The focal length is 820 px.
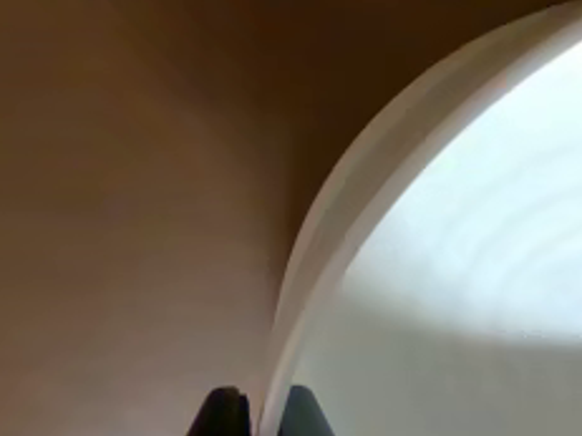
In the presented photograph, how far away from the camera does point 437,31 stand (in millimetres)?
115

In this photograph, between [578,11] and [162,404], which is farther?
[162,404]

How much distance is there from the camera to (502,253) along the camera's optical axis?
127 mm

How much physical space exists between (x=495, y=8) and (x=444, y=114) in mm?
17

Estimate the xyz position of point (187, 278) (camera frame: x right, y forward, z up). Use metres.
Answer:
(-0.016, 0.127, -0.009)

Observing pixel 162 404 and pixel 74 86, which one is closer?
pixel 74 86

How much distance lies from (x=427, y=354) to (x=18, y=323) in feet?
0.21

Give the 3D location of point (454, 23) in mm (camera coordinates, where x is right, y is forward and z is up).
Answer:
(23, 115, 28)

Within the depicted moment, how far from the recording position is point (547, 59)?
0.372 ft

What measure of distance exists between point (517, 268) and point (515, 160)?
18 mm

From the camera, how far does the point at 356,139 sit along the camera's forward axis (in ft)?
0.40

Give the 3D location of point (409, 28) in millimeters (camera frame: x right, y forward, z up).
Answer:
(17, 115, 27)

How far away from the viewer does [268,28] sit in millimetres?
113

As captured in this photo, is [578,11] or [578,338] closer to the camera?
[578,11]

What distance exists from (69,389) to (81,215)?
3.0 centimetres

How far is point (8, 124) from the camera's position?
115mm

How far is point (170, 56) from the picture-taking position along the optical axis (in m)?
0.11

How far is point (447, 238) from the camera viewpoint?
0.12 meters

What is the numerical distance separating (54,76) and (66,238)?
2.5 centimetres

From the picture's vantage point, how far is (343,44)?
115 millimetres
